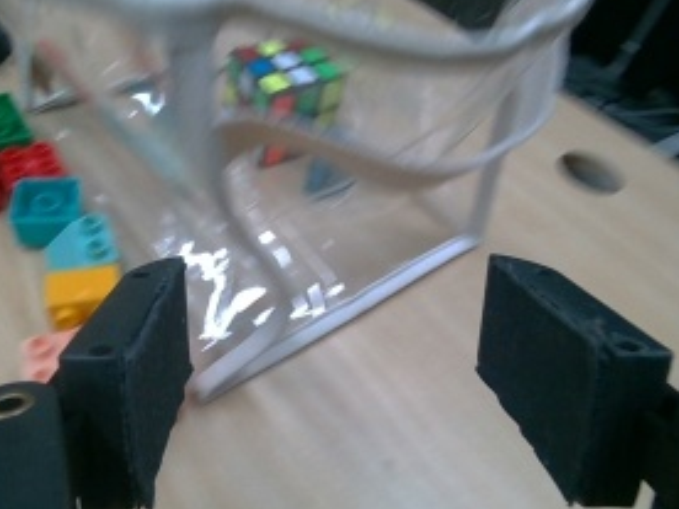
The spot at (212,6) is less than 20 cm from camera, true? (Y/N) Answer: Y
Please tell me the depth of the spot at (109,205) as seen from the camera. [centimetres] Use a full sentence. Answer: The spot at (109,205) has a depth from the camera of 30 cm.
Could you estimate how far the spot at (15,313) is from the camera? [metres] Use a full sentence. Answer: The spot at (15,313) is at a depth of 0.24 m.
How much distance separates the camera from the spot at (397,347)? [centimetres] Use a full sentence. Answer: The spot at (397,347) sits 28 cm from the camera.
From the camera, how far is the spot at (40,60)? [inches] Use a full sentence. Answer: From the lens, the spot at (40,60) is about 12 in away.
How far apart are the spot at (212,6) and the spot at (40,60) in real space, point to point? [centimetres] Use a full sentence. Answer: The direct distance between the spot at (212,6) and the spot at (40,60) works out to 26 cm.
